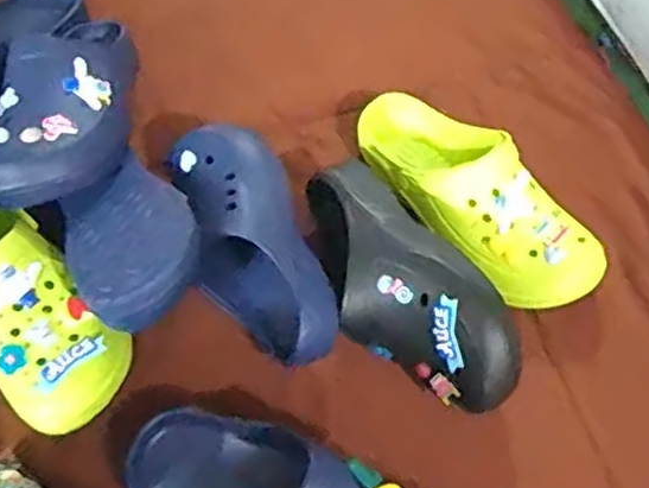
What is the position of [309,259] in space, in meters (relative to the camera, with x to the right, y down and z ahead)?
(-0.013, 0.013, 0.685)

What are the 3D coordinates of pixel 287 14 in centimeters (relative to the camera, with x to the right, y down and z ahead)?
(-4.4, -27.7, 93.7)

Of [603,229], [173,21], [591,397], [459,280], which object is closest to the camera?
[459,280]

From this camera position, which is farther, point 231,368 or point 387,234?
point 231,368

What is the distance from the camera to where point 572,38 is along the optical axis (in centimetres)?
97.6

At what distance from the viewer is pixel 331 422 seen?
2.375 ft

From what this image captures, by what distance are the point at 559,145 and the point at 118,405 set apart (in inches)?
21.97

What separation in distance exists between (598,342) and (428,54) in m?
0.40

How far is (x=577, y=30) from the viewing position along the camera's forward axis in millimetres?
993

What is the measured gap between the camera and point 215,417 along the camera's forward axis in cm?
67.7

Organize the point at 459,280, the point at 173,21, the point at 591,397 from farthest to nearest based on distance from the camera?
the point at 173,21 > the point at 591,397 > the point at 459,280

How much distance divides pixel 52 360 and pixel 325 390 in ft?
0.79

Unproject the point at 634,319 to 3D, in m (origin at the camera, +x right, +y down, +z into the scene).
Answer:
(0.312, 0.077, 0.773)

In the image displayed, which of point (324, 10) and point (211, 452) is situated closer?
point (211, 452)

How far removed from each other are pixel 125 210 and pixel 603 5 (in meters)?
0.79

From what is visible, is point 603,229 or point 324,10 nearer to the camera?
point 603,229

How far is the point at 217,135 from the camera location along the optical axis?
0.76m

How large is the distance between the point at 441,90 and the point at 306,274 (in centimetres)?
34.4

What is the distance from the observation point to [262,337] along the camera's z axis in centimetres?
72.6

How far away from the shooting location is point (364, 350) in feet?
2.38

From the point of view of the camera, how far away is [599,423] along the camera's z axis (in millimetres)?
698

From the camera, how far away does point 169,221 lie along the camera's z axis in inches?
26.71

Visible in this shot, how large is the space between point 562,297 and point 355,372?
20.9 cm
